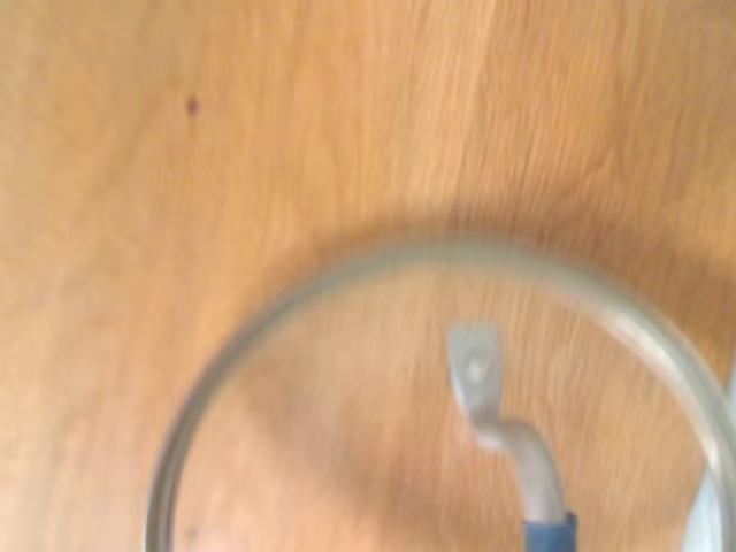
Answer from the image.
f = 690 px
How far from the camera would you say the point at (x=552, y=150) is (inches)?
=> 8.3 inches
How far from the camera would you say the point at (x=336, y=99) is (inches)?
=> 7.9 inches
How far from the camera would you say the point at (x=254, y=87) is (inches)?
=> 7.8 inches
